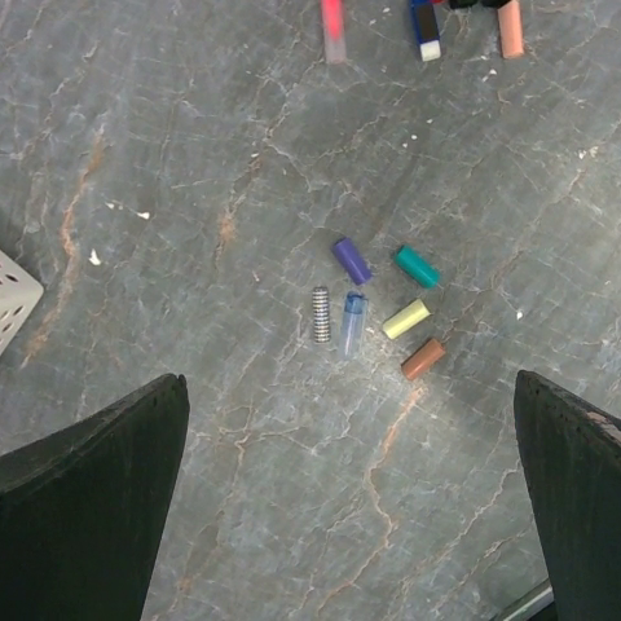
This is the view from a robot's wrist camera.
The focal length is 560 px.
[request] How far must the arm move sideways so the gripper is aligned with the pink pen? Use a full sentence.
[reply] Measured sideways from the fingers, the position of the pink pen is 12 mm to the left.
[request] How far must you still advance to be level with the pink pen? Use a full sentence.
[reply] For the fingertips to be even with the pink pen, the arm must advance 258 mm.
